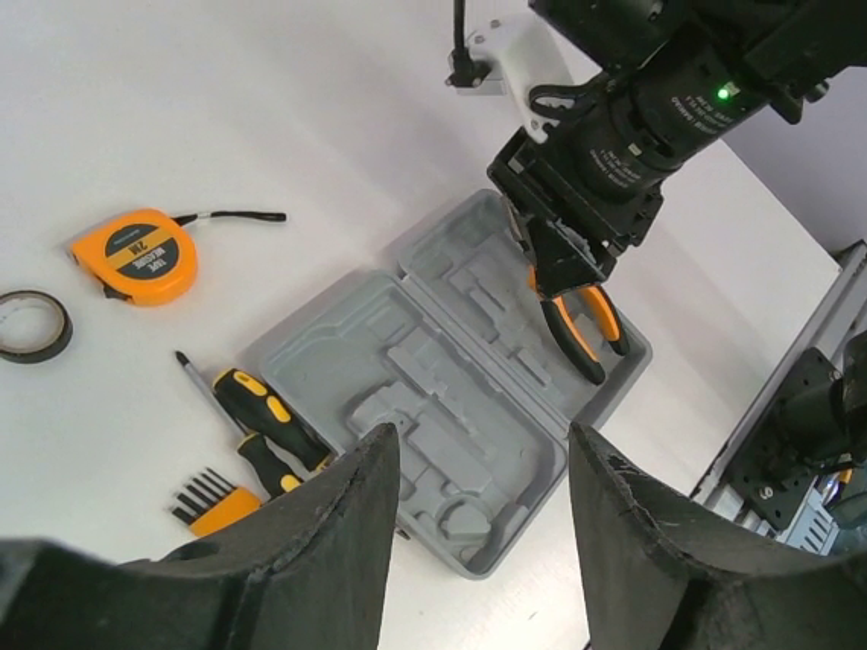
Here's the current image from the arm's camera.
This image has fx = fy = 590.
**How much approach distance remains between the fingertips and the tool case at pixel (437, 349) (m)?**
The tool case at pixel (437, 349): 0.206 metres.

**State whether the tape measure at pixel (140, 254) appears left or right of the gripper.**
The tape measure at pixel (140, 254)? left.

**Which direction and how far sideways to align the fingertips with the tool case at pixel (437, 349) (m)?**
Roughly 0.036 metres to the left for the tool case at pixel (437, 349).

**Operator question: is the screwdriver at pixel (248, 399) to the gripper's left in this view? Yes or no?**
Yes

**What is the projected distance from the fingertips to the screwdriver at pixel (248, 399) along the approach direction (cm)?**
13.3 centimetres from the fingertips.

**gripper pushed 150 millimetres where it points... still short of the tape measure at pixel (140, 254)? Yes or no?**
Yes

